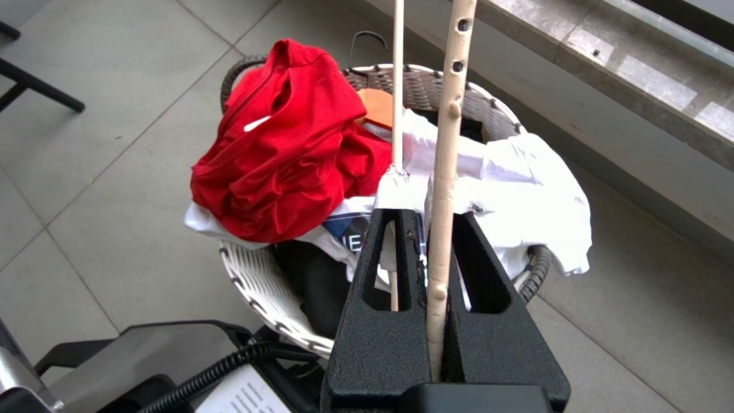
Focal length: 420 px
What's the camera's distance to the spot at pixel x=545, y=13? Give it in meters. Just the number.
0.550
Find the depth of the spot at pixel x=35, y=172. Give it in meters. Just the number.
1.046
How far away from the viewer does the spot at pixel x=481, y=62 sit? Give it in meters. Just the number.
0.722
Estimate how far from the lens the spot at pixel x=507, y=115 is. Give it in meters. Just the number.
0.450
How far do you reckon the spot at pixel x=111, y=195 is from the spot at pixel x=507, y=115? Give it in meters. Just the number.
0.908
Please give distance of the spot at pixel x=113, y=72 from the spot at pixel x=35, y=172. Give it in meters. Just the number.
0.308
